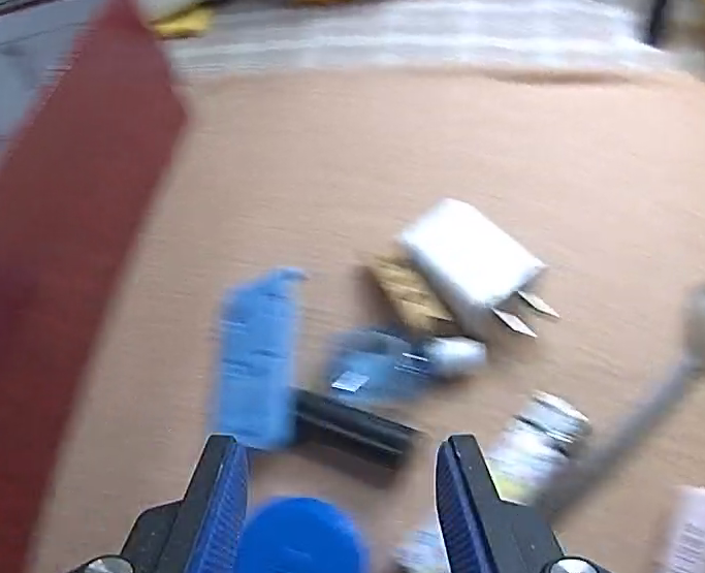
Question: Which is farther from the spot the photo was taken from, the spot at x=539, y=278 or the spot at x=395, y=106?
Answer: spot at x=395, y=106

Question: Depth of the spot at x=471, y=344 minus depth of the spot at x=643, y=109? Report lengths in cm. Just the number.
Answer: -6.6

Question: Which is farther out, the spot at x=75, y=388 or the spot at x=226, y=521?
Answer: spot at x=75, y=388

